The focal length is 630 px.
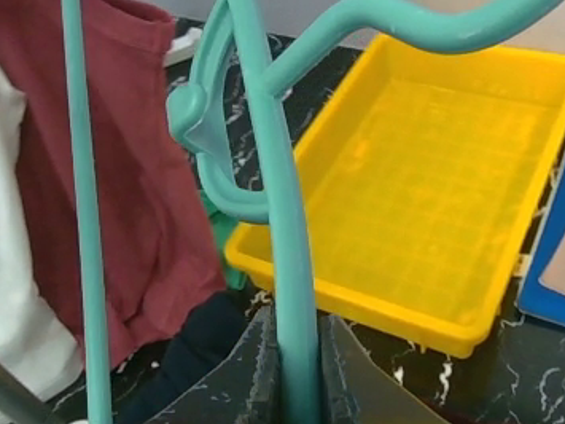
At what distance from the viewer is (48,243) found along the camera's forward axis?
530mm

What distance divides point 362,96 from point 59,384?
45.1 centimetres

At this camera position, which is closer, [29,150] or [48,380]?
[29,150]

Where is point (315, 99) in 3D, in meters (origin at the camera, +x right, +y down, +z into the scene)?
(0.043, -0.142, 0.804)

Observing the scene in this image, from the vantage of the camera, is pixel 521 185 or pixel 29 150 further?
pixel 521 185

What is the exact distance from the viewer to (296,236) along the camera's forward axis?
128mm

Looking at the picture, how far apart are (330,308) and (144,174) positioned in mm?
199

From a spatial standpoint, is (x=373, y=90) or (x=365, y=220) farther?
(x=373, y=90)

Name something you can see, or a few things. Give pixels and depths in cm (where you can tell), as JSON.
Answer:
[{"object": "yellow bin", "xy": [430, 176], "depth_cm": 67.0}, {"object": "hanger", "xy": [288, 223]}]

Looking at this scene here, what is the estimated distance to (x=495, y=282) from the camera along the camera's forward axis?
0.50 m

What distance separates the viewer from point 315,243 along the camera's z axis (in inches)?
25.15

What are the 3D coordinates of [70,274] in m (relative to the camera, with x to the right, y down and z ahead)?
(-0.189, 0.057, 0.562)

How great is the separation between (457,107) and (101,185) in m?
0.43

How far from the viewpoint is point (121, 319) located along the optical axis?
1.926ft

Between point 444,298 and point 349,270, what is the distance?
0.10m

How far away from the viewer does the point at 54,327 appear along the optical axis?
564 mm

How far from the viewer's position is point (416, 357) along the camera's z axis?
534 millimetres

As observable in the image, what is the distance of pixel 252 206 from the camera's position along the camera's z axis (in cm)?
14.3
